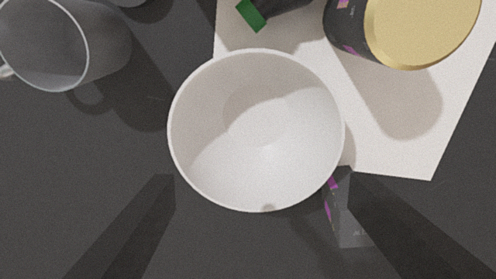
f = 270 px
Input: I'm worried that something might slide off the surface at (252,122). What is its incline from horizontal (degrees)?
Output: 0 degrees.
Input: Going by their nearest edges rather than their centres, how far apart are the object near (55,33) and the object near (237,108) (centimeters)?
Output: 6.9 cm.
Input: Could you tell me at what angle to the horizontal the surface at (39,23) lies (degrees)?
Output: 89 degrees.
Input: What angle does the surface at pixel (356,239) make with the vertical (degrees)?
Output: 90 degrees.
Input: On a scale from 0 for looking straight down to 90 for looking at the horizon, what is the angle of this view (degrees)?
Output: 24 degrees.
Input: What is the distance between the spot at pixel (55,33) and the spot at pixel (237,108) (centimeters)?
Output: 19.7 cm.
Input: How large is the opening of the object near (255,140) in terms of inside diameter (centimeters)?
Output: 15.6 cm.
